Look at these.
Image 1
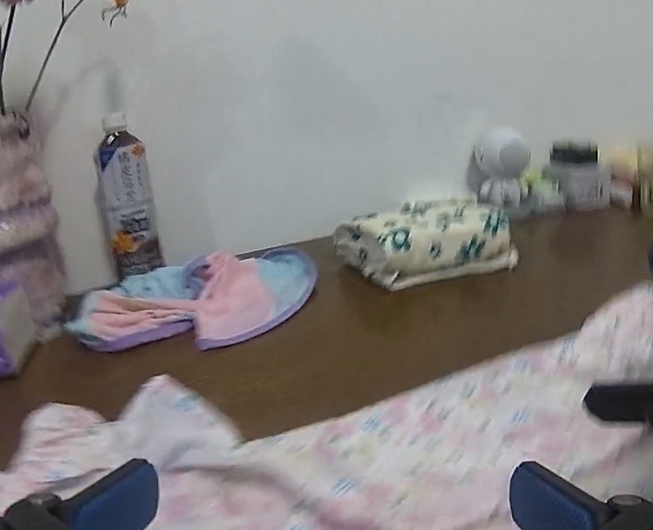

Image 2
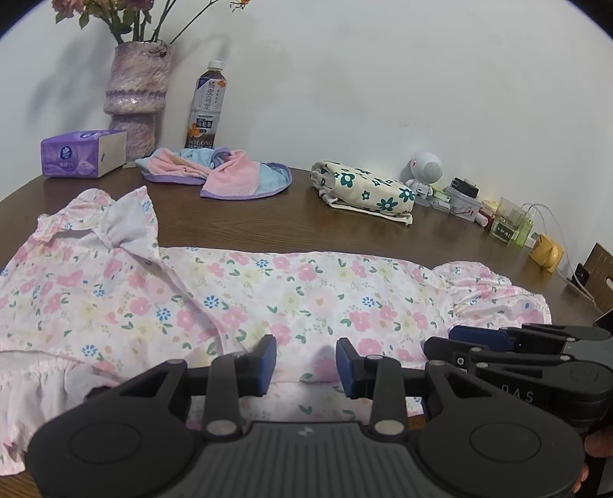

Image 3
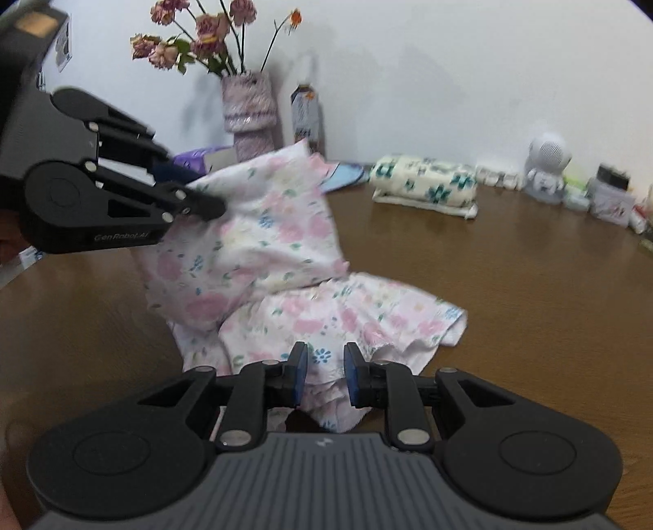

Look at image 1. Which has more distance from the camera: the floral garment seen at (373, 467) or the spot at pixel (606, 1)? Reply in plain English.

Of the spot at pixel (606, 1) and the floral garment seen at (373, 467), the one sitting further away is the spot at pixel (606, 1).

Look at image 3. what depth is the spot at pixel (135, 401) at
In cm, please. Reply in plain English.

The picture puts the spot at pixel (135, 401) at a depth of 6.2 cm.

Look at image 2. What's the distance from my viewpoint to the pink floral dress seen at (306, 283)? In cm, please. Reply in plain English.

The pink floral dress seen at (306, 283) has a depth from the camera of 21.7 cm.

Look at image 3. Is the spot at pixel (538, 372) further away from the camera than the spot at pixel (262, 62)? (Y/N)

N.

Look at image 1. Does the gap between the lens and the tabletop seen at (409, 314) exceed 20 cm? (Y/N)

Y.

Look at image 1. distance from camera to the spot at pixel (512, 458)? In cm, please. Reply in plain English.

The picture puts the spot at pixel (512, 458) at a depth of 25.6 cm.

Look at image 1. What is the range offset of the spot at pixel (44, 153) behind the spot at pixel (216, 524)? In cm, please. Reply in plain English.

Seen from the camera, the spot at pixel (44, 153) lies further off than the spot at pixel (216, 524) by about 37.5 cm.

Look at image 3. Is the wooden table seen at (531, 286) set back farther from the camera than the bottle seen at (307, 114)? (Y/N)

N.

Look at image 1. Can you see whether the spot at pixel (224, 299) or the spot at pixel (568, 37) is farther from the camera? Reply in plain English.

When the spot at pixel (224, 299) and the spot at pixel (568, 37) are compared by camera distance, the farther is the spot at pixel (568, 37).

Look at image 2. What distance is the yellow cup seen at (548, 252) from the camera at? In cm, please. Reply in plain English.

The camera is separated from the yellow cup seen at (548, 252) by 54.9 cm.

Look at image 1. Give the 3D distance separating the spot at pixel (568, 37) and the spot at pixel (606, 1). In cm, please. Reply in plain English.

Measured point to point, the spot at pixel (568, 37) and the spot at pixel (606, 1) are 13.6 cm apart.

